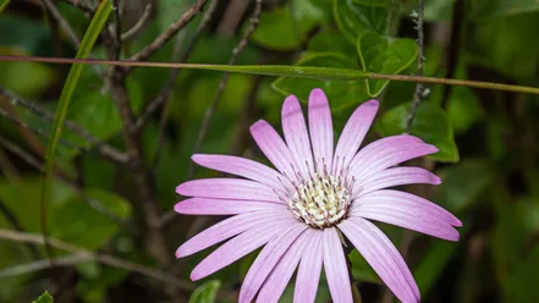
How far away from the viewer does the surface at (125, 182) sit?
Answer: 0.266m
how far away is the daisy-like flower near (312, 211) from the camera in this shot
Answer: 0.194m
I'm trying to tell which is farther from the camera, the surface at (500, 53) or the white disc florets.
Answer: the surface at (500, 53)
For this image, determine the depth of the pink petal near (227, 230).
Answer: 0.188m
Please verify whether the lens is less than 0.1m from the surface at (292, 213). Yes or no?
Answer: no
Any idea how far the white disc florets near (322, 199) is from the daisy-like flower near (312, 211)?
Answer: 0.003m
